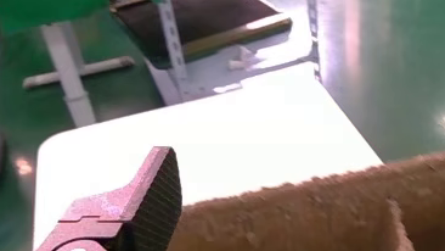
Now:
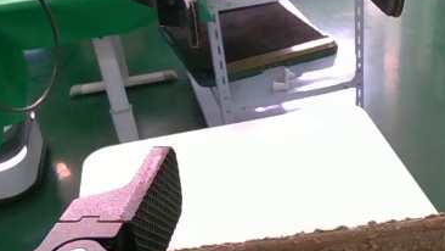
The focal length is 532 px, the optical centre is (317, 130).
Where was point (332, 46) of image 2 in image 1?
[287, 22]
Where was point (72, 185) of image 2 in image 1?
[31, 177]
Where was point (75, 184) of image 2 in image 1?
[33, 175]
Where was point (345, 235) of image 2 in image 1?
[291, 191]
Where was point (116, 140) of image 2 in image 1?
[72, 126]
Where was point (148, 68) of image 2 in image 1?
[104, 56]
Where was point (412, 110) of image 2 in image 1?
[372, 82]
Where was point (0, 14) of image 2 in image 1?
out of view
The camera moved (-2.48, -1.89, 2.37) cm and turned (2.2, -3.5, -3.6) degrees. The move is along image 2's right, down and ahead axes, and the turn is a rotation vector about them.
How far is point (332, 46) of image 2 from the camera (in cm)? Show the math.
In image 1: (287, 22)
Lens distortion: small
Without the rotation = (287, 22) rotated by (-2.2, 3.5, 3.6) degrees = (326, 43)
Shift in x = 326 - 332 = -6 px, too small to triangulate
Estimated depth ≈ 204.6 cm
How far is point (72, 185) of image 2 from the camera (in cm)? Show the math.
In image 1: (31, 177)
Lens distortion: small
Without the rotation = (31, 177) rotated by (-2.2, 3.5, 3.6) degrees = (68, 179)
Shift in y = 179 - 185 = -6 px, too small to triangulate
Estimated depth ≈ 202.4 cm
